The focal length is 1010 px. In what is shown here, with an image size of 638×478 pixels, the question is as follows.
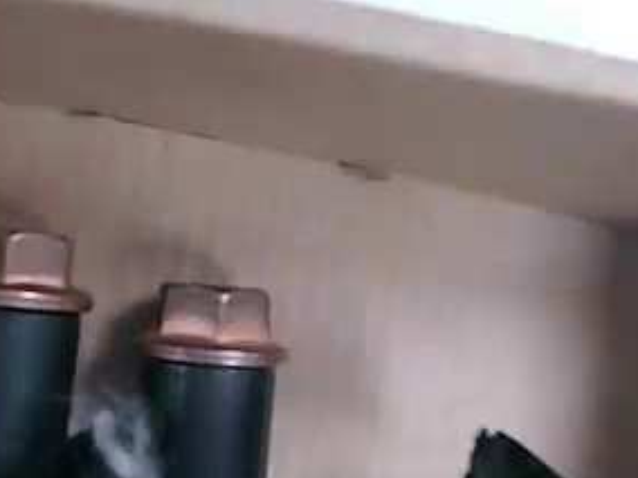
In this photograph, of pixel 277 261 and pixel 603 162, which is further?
pixel 277 261

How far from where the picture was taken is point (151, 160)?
139mm

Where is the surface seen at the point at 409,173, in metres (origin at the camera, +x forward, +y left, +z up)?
(0.142, -0.012, 0.009)

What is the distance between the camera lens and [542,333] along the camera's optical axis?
14.8 cm

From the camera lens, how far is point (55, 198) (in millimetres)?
137

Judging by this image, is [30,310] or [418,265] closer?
[30,310]

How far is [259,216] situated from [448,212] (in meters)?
0.027

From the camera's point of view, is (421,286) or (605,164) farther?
(421,286)

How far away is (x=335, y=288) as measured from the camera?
143 millimetres

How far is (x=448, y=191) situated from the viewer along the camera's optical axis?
147mm

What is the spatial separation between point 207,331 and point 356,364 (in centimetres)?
2.8

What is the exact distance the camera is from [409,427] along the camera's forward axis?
0.472ft

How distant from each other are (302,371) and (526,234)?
0.038 meters

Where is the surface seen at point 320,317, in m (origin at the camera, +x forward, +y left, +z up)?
(0.143, 0.000, -0.011)

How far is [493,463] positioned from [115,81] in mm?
62

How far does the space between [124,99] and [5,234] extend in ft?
0.073

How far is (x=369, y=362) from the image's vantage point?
0.470 feet

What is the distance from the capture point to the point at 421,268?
145 millimetres

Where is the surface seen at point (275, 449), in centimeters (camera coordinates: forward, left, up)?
(14.0, 0.6, -2.9)

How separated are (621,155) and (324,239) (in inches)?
1.70

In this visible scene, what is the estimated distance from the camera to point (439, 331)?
145 millimetres
